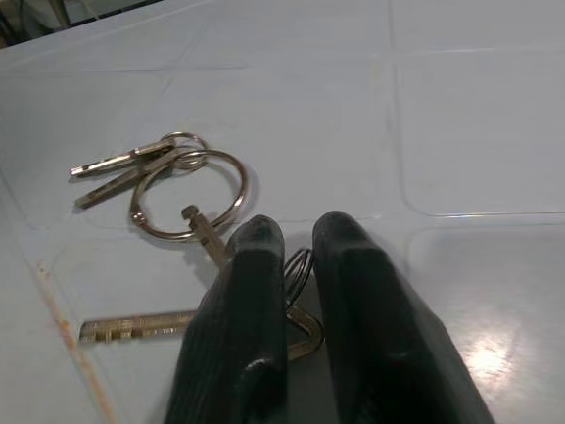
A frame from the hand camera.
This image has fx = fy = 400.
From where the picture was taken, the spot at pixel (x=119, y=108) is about 18 centimetres away.
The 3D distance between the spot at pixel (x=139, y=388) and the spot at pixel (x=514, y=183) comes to 13 centimetres.
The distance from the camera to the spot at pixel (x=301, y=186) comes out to 14 centimetres.
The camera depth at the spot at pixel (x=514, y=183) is 13 centimetres.
